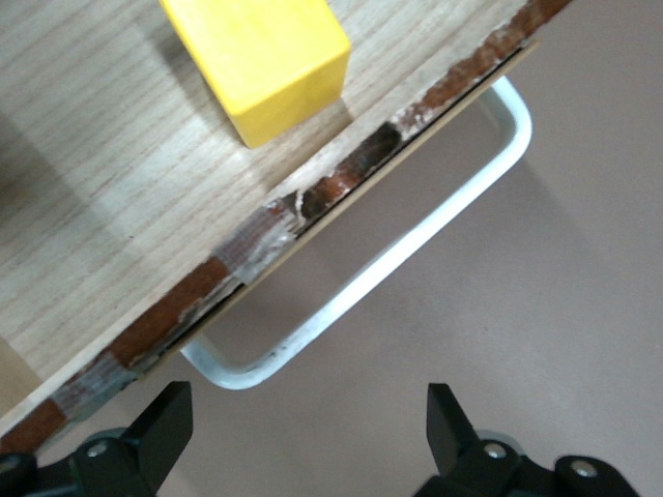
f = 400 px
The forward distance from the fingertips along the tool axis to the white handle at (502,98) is 8 millimetres.
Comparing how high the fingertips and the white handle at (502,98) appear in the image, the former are lower.
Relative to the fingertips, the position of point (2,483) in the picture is lower.
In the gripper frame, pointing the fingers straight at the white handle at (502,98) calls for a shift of 78 millimetres right and 124 millimetres up.
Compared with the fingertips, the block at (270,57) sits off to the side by 11 millimetres left.
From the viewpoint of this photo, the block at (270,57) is 135 millimetres away.
